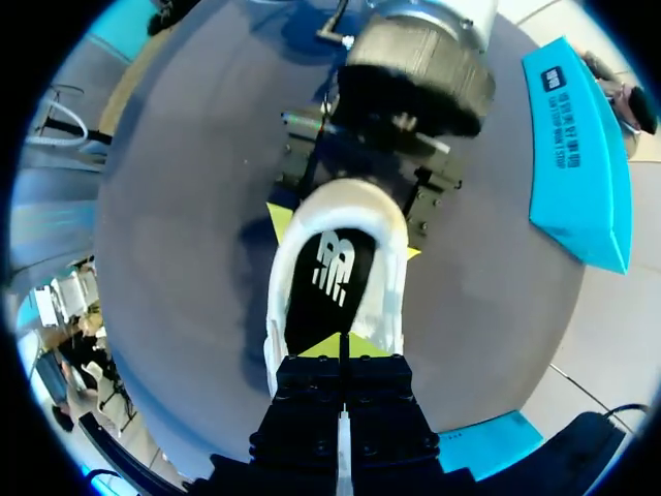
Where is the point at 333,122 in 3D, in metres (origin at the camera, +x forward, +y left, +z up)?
(0.118, 0.007, 0.082)

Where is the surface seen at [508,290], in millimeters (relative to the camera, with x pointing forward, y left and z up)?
(240, -231, -52)

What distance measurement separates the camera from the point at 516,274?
238 millimetres

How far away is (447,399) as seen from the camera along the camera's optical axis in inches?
10.37

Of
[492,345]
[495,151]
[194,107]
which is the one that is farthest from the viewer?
[492,345]

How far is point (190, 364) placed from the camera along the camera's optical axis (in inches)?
8.36

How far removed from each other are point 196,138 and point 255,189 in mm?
101

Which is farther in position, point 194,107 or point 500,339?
point 500,339

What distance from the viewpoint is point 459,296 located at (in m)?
0.231

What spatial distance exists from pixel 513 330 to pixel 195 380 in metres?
0.490

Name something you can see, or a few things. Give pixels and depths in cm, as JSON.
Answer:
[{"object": "insole", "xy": [328, 284], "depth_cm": 17.1}]

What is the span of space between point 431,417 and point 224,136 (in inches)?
19.29

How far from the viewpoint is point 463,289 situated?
23.0 centimetres

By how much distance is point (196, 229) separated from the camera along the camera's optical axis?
189 millimetres

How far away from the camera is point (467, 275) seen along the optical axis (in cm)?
22.8

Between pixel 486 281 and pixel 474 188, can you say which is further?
pixel 486 281

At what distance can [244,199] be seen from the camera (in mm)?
191

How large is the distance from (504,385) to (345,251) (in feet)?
1.397
